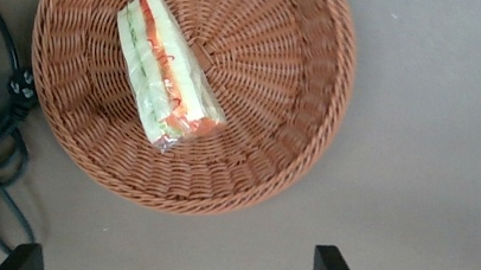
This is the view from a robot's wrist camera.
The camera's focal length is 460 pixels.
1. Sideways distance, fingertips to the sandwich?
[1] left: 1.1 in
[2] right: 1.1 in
1
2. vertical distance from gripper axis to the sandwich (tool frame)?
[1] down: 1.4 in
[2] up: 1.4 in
2
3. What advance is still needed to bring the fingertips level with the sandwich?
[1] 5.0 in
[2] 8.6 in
2
